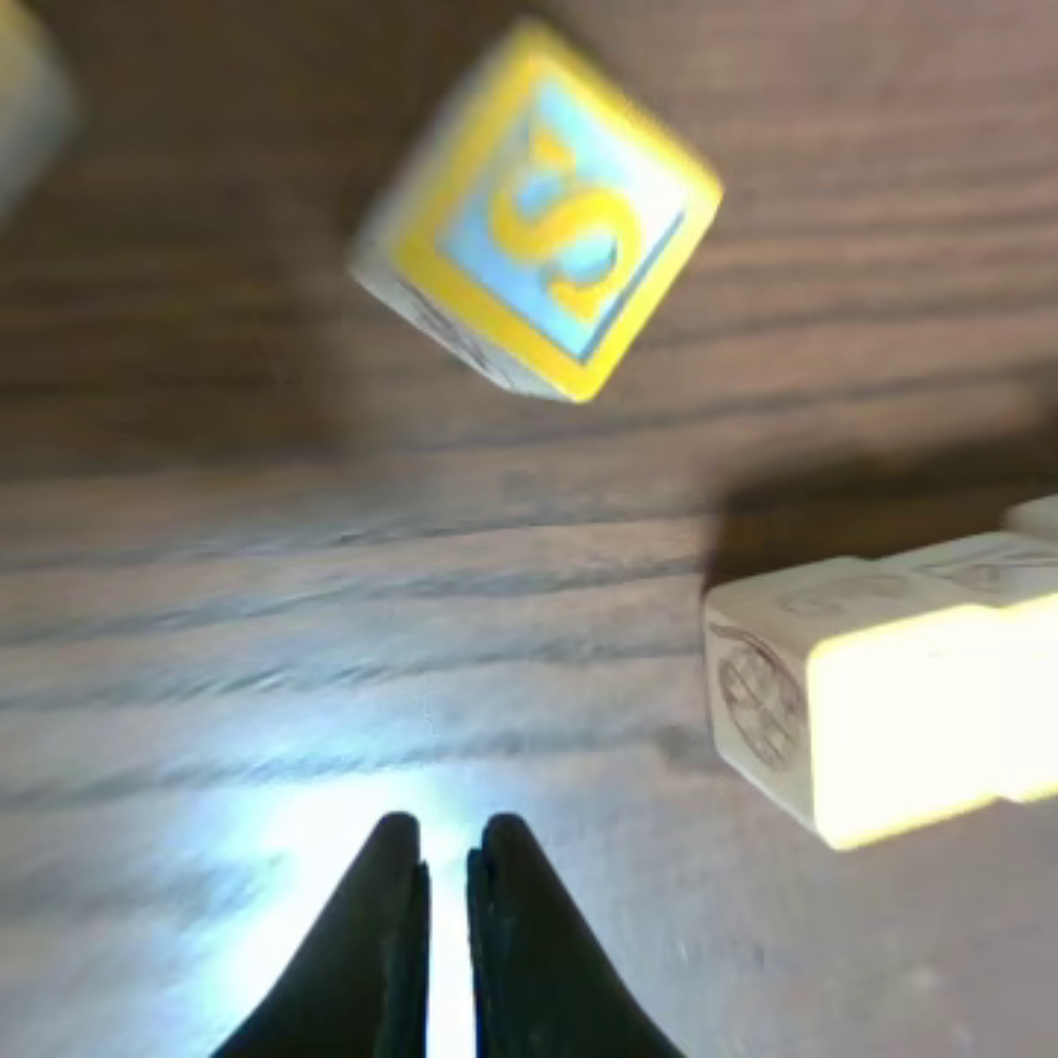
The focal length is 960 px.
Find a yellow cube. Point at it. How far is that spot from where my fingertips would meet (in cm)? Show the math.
Where the fingertips would meet: pixel (432, 867), depth: about 9.5 cm
Yellow cube: pixel (850, 650), depth: about 12.7 cm
Ahead = object depth - fingertip depth = 12.7 - 9.5 = 3.2 cm
Right of the fingertips: about 5.6 cm
Down from the fingertips: about -1.8 cm
Total distance = sqrt(ahead^2 + right^2 + down^2) = sqrt(3.2^2 + 5.6^2 + (-1.8)^2) = 6.7 cm
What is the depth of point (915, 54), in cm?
14.6
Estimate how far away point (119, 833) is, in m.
0.14
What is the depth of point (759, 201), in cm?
14.4
